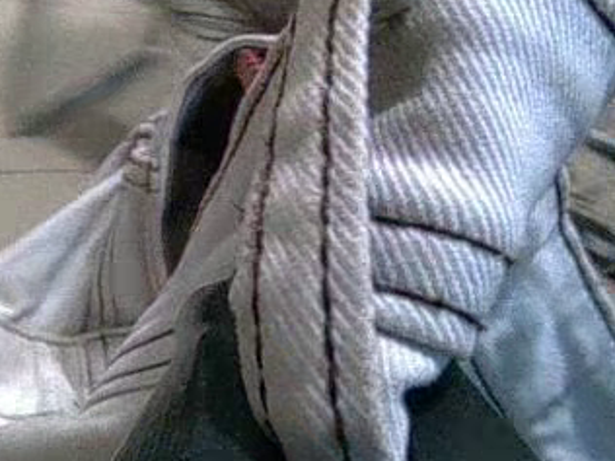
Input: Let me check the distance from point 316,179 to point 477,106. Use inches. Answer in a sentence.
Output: The distance of point 316,179 from point 477,106 is about 0.7 in.
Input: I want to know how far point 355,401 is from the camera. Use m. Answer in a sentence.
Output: Point 355,401 appears at a camera distance of 0.063 m.
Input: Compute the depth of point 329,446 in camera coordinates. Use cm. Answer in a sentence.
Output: Measured from the camera, point 329,446 is 6.4 cm away.
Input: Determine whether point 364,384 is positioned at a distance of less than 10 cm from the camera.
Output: yes
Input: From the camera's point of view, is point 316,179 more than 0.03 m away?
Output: yes
